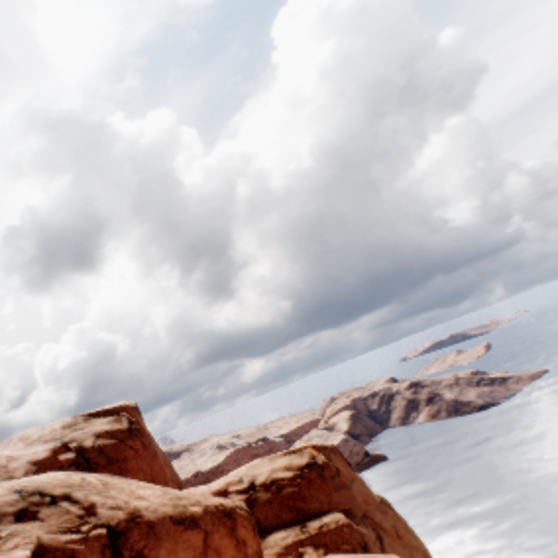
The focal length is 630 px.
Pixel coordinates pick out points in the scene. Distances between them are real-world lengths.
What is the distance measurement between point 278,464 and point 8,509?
2868cm

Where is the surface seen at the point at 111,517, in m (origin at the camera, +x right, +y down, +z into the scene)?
(-7.00, 10.08, 24.17)

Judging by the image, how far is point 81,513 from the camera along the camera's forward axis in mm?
23784

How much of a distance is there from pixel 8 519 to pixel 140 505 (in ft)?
18.7

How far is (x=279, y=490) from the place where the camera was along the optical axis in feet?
149

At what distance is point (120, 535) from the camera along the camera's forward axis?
23.6m

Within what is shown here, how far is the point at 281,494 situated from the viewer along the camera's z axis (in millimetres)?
45283

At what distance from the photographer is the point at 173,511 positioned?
1033 inches

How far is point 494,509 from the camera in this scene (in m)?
77.7

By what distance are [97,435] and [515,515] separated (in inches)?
2276

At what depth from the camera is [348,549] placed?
4169 centimetres

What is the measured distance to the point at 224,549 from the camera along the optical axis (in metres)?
26.6

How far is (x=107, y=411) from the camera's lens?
1420 inches

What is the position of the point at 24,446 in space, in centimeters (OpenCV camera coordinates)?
(-1396, 936, 3169)

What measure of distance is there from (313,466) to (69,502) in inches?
1066

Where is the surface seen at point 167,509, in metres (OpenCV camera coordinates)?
(-4.95, 10.42, 26.20)
